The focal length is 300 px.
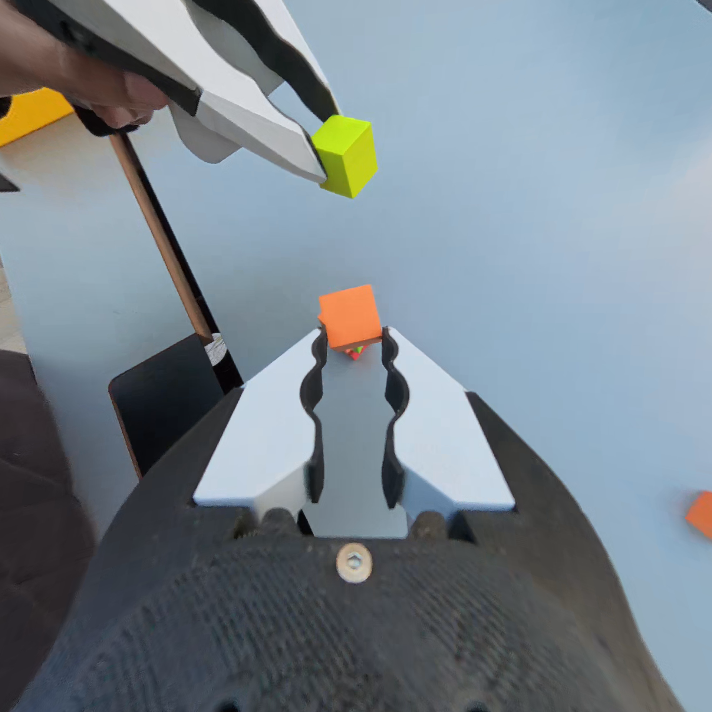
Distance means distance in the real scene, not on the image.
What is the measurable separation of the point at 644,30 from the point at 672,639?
0.537 meters

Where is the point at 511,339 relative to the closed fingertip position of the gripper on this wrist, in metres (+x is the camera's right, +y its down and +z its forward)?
(0.131, 0.000, 0.100)

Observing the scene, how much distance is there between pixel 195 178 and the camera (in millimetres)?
319

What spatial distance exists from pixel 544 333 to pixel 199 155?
276 millimetres

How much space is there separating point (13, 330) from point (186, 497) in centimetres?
186.1

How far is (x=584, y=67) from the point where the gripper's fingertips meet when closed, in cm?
39.0

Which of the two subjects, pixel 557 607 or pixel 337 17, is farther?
pixel 337 17

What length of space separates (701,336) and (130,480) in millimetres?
486

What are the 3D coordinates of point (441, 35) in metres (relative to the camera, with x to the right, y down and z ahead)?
(0.094, -0.353, 0.329)

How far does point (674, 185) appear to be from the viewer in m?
0.267

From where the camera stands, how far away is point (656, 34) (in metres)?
0.301

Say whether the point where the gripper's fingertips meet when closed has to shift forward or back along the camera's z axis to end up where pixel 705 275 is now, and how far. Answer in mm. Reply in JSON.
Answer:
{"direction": "forward", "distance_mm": 95}

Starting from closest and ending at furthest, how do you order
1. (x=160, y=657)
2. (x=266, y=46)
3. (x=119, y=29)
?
1. (x=160, y=657)
2. (x=119, y=29)
3. (x=266, y=46)

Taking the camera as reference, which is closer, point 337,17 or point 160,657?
point 160,657

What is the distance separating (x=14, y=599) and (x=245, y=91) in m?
0.316

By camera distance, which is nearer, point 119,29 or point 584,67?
point 119,29

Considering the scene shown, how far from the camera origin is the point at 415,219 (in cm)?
28.5

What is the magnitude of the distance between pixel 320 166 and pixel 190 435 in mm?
147

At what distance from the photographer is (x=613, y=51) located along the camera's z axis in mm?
302

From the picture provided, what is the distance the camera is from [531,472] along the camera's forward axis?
0.227ft

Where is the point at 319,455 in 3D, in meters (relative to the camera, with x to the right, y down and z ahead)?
(-0.009, 0.025, 0.074)

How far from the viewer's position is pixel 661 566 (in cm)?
20.9

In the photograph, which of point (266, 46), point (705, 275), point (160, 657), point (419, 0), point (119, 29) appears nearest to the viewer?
point (160, 657)

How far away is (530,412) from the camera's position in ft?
0.784

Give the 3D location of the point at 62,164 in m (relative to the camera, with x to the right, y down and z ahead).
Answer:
(-0.335, -0.218, 0.341)

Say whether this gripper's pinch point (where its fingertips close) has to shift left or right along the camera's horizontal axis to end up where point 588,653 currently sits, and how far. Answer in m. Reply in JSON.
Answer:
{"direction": "right", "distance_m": 0.032}

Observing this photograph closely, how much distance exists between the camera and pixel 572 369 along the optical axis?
0.243 m
